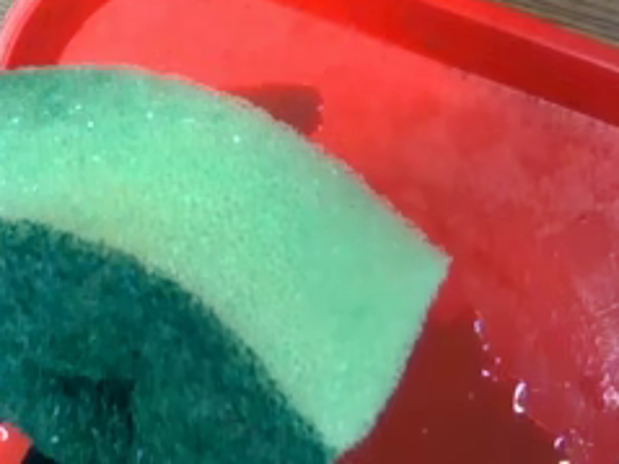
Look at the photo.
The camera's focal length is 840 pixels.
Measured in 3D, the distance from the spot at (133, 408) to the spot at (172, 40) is 145 mm.
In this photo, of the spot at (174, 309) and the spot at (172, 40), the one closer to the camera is the spot at (174, 309).
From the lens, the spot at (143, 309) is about 63 mm away.
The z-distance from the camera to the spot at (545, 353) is 232 mm.
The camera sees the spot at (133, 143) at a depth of 68 mm.
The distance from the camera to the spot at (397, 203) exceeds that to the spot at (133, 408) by 150 mm.
